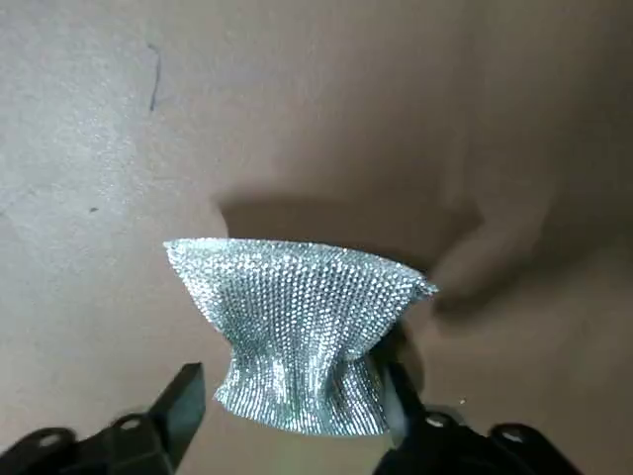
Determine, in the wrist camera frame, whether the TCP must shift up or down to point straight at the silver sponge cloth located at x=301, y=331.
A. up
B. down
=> A
